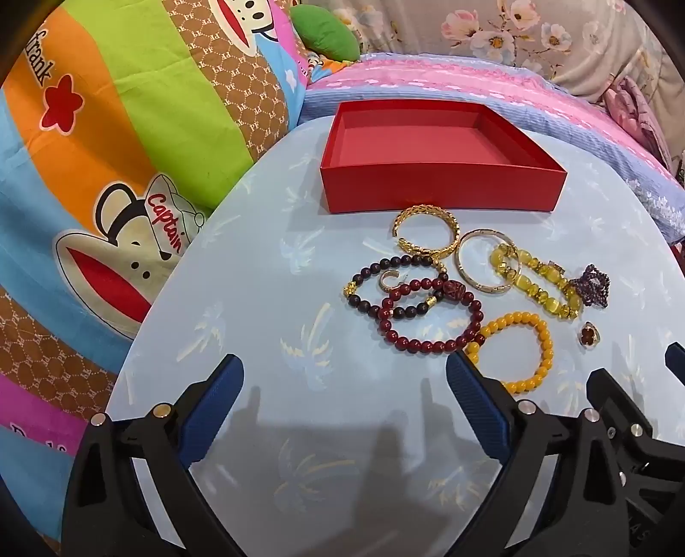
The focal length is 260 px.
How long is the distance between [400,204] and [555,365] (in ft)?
0.60

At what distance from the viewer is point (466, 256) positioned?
0.632 ft

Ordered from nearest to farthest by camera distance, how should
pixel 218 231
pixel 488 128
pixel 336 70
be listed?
pixel 218 231 → pixel 488 128 → pixel 336 70

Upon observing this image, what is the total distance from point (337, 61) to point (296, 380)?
980 millimetres

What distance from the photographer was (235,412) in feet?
0.46

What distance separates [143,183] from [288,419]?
29.7 cm

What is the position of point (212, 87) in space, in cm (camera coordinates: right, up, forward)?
(-18.0, 26.4, 26.0)

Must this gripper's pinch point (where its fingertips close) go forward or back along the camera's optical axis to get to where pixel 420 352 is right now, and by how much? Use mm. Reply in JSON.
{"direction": "forward", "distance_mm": 21}

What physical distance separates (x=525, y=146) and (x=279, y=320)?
337mm

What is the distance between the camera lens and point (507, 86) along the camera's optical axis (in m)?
0.52

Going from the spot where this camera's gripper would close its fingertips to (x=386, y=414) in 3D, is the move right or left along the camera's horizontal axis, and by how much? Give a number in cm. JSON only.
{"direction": "right", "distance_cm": 2.5}

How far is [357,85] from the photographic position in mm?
478

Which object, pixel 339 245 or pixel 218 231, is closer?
pixel 339 245

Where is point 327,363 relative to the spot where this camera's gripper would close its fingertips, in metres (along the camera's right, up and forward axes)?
(-0.009, -0.017, 0.025)

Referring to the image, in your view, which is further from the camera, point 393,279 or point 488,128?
point 488,128

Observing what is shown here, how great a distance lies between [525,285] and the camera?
0.16 metres

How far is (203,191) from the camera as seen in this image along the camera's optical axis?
0.949 ft

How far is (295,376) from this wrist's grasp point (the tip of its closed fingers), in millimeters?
44

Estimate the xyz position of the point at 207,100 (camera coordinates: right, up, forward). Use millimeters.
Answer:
(-179, 236, 256)

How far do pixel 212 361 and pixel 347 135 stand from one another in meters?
0.35

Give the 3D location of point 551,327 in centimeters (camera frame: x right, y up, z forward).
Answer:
(15.0, -3.5, 14.3)

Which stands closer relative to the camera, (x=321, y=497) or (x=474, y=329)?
(x=321, y=497)

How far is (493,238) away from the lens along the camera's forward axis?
0.657ft

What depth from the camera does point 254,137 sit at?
0.34 metres

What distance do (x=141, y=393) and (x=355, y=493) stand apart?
17.2 cm

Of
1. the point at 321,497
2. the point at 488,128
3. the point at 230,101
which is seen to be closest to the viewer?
the point at 321,497

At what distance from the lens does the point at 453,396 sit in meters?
0.13
